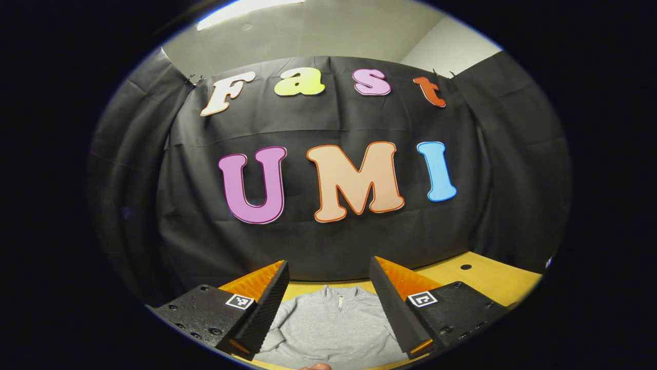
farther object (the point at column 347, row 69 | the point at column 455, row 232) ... the point at column 347, row 69
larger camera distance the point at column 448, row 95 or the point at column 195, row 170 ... the point at column 448, row 95
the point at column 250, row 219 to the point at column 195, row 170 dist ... 37.3 centimeters
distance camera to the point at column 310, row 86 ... 63.1 centimeters
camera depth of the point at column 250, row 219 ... 56.9 centimeters
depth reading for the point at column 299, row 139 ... 59.6 centimeters
